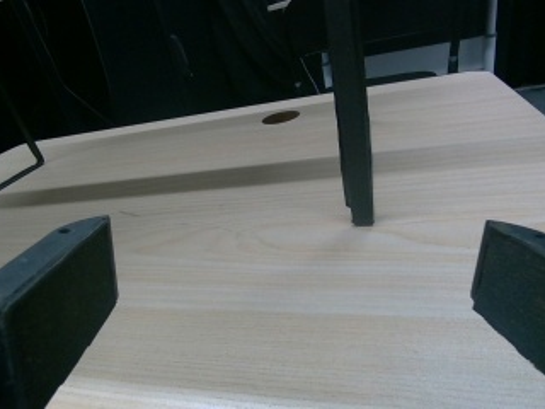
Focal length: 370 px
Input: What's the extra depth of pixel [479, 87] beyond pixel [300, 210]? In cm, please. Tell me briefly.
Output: Close to 18.9cm.
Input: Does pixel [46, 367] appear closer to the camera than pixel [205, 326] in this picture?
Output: yes
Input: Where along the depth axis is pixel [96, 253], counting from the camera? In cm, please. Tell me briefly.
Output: 8.0cm.
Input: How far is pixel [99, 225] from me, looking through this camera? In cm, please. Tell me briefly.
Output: Depth: 8.2cm.
